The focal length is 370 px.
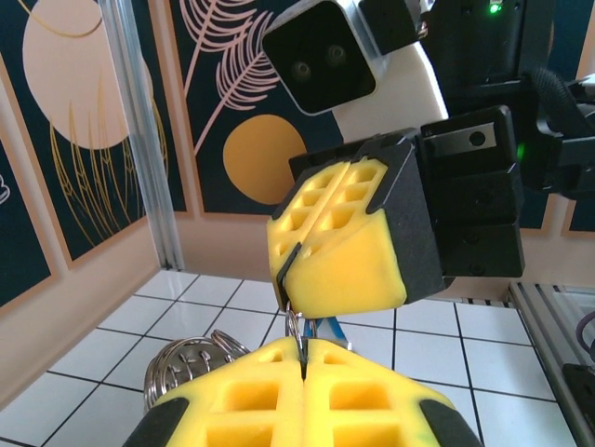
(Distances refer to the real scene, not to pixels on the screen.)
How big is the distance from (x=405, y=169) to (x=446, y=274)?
62mm

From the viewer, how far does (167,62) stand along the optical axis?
695 millimetres

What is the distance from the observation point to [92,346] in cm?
58.8

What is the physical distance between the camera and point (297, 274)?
11.3 centimetres

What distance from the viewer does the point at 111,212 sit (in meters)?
0.702

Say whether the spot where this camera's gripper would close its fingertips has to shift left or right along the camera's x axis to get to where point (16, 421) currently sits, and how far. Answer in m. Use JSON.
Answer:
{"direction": "left", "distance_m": 0.360}

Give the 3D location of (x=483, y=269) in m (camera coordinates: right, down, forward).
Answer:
(0.079, 0.019, 0.154)

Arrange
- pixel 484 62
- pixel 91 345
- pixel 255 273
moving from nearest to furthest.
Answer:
pixel 484 62 → pixel 91 345 → pixel 255 273

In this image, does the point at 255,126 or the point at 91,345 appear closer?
the point at 91,345

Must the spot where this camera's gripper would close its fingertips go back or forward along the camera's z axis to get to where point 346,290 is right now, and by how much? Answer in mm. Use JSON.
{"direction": "forward", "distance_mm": 22}

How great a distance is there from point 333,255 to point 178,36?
697mm

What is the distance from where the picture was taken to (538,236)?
2.133 feet

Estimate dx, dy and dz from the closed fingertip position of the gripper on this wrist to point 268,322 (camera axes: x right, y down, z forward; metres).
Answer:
(-0.048, 0.131, 0.532)

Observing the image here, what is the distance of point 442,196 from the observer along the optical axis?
0.156 m

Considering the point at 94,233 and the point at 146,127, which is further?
the point at 146,127

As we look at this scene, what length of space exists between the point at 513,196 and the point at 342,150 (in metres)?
0.074

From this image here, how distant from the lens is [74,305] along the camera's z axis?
0.630 metres

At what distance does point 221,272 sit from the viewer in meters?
0.865

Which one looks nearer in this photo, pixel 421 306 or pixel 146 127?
pixel 421 306

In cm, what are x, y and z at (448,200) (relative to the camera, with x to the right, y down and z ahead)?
(6.5, -1.1, 15.5)

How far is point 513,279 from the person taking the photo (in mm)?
693

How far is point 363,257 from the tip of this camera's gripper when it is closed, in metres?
0.037

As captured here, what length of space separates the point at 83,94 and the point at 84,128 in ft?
0.184

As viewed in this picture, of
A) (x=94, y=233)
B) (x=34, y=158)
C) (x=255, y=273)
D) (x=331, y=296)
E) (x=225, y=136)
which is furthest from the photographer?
(x=255, y=273)

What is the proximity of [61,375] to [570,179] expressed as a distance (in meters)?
0.648

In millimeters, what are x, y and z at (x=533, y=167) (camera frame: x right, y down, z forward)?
(140, -34, 215)

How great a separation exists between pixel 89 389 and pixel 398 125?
21.73 inches
